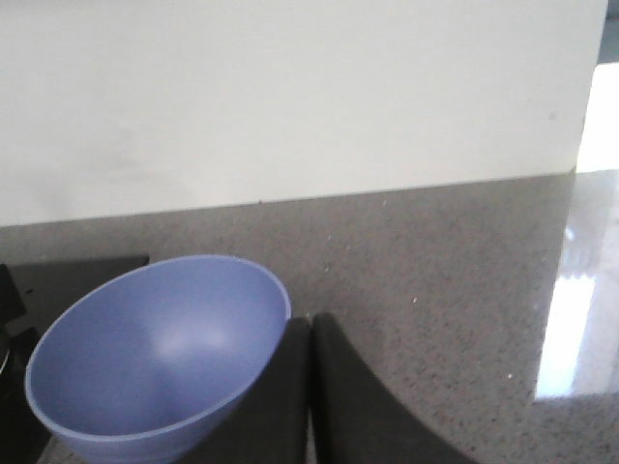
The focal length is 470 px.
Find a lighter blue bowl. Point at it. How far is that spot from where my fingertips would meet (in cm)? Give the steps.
Where the fingertips would meet: pixel (316, 350), depth ≈ 11.7 cm
Lighter blue bowl: pixel (160, 352), depth ≈ 34.0 cm
Ahead = object depth − fingertip depth = 34.0 − 11.7 = 22.3 cm
Right of the fingertips ≈ -11.0 cm
Down from the fingertips ≈ 6.1 cm
Distance = √(ahead² + right² + down²) = √(22.3² + (-11.0)² + 6.1²) = 25.6 cm
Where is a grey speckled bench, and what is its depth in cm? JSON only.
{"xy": [435, 280], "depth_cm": 40.8}
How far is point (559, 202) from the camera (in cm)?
49.8
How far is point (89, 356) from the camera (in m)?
0.31
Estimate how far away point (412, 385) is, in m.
0.32
